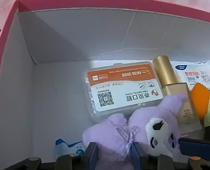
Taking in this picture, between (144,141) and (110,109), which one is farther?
(110,109)

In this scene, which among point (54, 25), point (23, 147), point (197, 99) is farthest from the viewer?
point (197, 99)

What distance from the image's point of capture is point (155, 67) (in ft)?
0.783

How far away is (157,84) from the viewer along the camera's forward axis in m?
0.208

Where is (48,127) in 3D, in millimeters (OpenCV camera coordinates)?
(-64, 47, 195)

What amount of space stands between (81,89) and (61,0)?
0.110 metres

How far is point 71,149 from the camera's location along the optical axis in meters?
0.179

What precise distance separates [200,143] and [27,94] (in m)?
0.183

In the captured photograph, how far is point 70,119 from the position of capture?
203 millimetres

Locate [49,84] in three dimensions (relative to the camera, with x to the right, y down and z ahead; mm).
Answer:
(-68, -1, 220)

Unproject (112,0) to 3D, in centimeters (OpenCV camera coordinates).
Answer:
(0.7, -8.2, 16.3)

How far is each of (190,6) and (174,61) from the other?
0.088 meters

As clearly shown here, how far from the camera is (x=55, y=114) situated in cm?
20.4

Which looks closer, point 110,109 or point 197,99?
point 110,109

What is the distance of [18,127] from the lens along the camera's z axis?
0.144 meters

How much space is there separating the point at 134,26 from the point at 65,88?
11.0 centimetres

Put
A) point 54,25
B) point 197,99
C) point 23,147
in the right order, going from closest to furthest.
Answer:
point 23,147 → point 54,25 → point 197,99

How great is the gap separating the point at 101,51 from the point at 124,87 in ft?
0.204

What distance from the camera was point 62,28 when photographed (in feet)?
0.608

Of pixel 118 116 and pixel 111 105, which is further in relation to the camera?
pixel 111 105

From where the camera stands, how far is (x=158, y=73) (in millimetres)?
234

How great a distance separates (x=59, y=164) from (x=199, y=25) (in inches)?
8.53

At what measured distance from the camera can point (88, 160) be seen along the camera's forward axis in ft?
0.342
